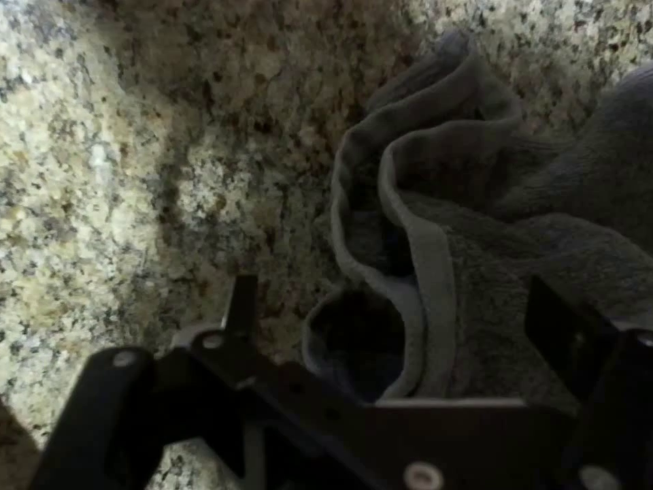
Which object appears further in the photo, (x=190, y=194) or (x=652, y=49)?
(x=652, y=49)

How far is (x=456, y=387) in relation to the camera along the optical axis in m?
0.193

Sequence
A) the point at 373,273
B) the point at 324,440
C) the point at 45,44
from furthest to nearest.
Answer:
the point at 45,44 → the point at 373,273 → the point at 324,440

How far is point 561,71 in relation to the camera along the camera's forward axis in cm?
31.1

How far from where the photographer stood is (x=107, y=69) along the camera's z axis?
0.253 metres

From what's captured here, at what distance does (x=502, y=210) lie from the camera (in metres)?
0.283

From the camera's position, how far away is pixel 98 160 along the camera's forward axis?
26.0 centimetres

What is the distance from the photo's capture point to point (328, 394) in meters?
0.090

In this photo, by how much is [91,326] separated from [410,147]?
0.646 feet

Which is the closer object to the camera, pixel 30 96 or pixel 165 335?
pixel 30 96

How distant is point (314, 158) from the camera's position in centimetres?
28.6

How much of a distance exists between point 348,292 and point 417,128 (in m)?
0.104

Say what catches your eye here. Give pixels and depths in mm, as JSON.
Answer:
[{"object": "granite counter", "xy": [35, 204], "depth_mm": 256}, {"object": "grey towel", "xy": [551, 252], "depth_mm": 246}]

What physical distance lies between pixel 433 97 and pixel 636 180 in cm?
14.2

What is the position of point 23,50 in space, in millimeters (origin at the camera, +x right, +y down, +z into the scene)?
(-152, -97, 243)

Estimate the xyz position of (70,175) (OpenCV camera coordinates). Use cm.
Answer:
(-13.5, -3.7, 25.8)

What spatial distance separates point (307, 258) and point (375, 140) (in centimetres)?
8.2

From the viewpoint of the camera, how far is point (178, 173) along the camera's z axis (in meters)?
0.270
